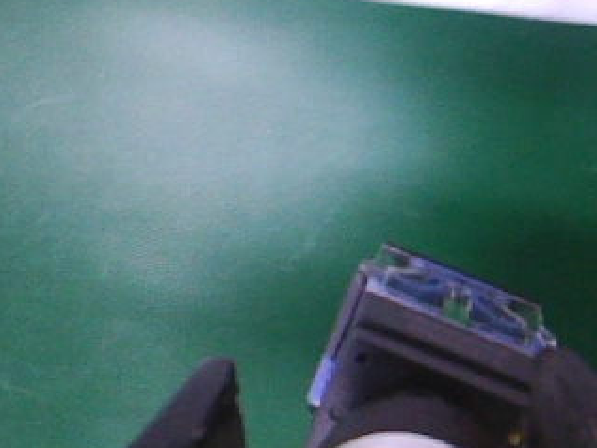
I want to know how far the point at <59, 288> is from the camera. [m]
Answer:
0.25 meters
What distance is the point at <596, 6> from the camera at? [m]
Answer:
0.28 meters
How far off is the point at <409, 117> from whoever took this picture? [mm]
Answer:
228 millimeters
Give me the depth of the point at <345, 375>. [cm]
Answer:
14 centimeters
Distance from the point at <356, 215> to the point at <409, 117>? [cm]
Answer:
3 centimeters
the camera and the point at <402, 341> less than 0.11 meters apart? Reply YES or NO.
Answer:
NO
